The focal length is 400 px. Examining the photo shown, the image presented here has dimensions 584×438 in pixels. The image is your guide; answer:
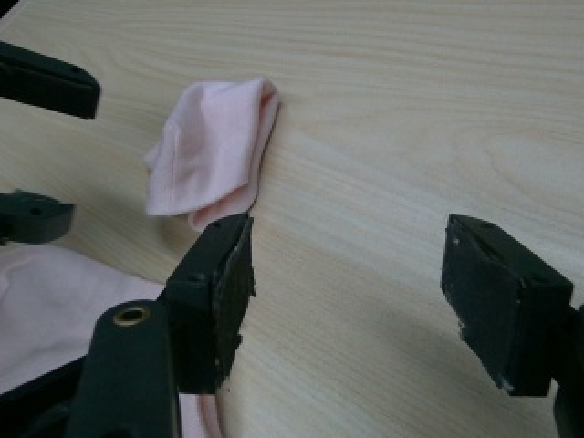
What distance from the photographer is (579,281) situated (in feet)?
0.40

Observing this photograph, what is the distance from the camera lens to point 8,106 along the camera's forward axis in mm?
363

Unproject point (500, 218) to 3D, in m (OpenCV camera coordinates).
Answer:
(0.077, 0.000, 0.141)

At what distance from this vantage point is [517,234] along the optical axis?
136 mm

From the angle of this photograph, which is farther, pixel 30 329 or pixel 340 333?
pixel 30 329

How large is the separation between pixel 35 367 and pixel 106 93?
0.645 feet

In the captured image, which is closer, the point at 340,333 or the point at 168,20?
the point at 340,333

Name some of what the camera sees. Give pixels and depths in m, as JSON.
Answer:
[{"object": "larger sock", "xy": [17, 309], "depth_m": 0.220}, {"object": "small sock", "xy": [210, 152], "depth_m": 0.201}]

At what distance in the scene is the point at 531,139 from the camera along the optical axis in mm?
150

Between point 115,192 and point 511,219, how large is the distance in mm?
210

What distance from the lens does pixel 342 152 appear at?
0.18 m

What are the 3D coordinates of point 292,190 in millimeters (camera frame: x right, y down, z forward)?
(1, -13, 186)

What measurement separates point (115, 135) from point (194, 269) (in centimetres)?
22.8

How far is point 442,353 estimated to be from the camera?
129mm

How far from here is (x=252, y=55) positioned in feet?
0.82

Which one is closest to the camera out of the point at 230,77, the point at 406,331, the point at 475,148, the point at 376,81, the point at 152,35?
the point at 406,331

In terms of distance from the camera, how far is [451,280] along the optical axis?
3.53 inches

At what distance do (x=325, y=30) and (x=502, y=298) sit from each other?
208 millimetres
